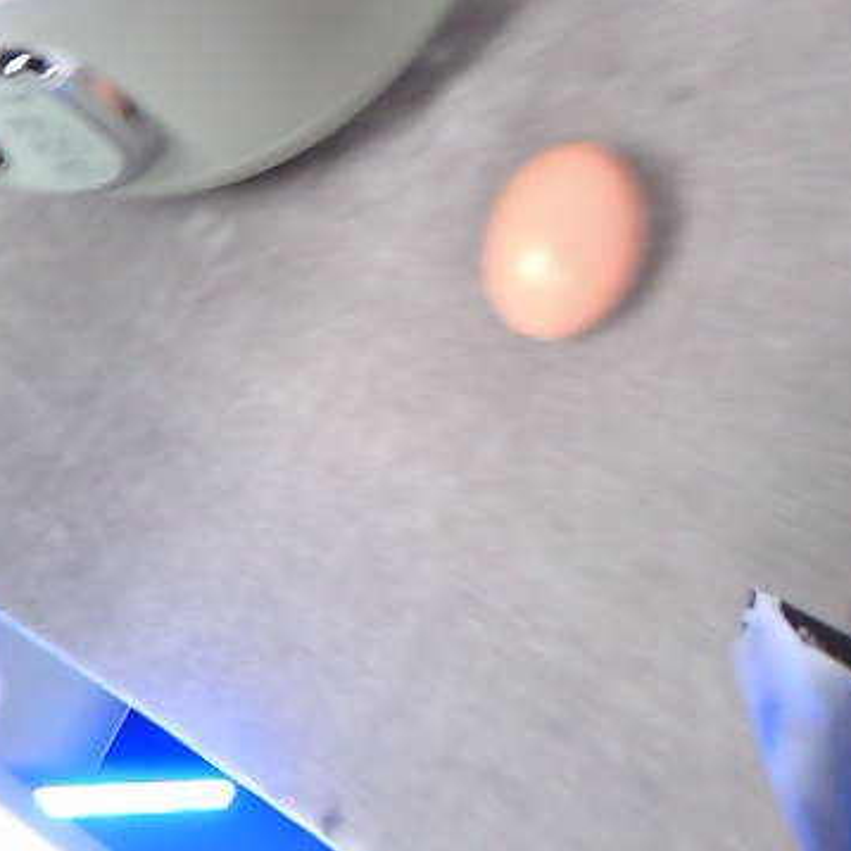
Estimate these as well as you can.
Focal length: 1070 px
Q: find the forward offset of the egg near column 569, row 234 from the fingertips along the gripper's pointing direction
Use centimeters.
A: 18.3 cm
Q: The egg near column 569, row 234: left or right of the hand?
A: Right
